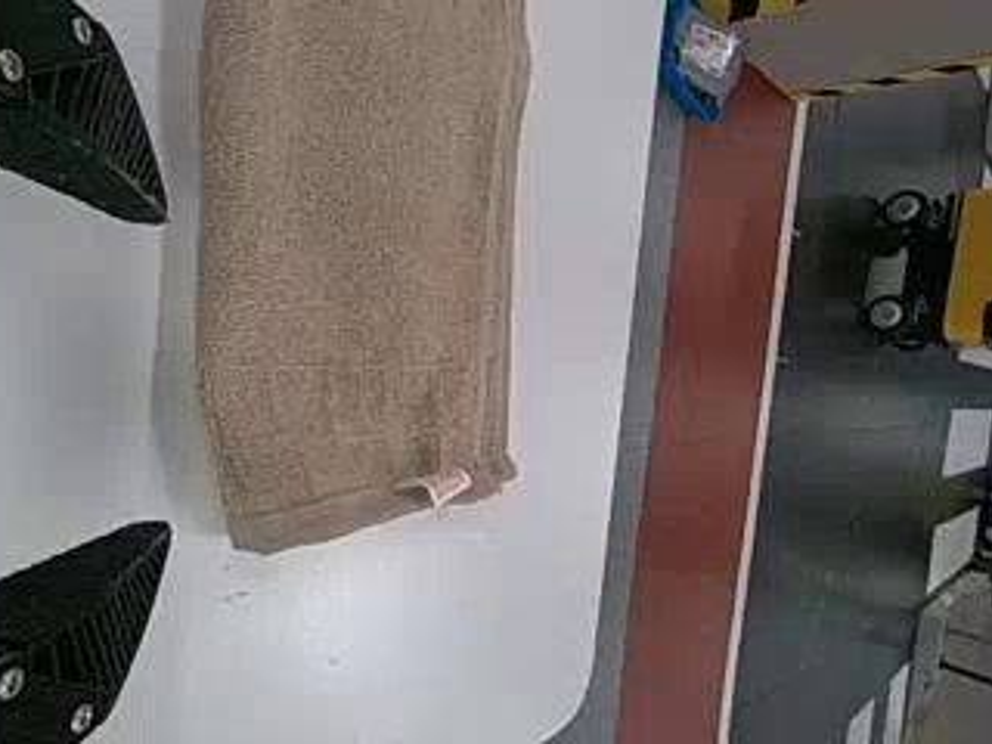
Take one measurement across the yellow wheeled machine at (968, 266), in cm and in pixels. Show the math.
Actual size ≈ 72.6 cm
Endpoints: (968, 193), (968, 345)
Size in pixels = 345 - 193 = 152 px
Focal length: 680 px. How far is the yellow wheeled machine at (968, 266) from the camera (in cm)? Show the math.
Depth = focal length · actual size / size in pixels = 680 · 72.6 / 152 = 324.8 cm
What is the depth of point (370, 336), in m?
0.295
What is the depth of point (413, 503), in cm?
29.4
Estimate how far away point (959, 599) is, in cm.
582.8
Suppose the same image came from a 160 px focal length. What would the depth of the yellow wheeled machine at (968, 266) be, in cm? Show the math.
Depth = focal length · actual size / size in pixels = 160 · 72.6 / 152 = 76.4 cm
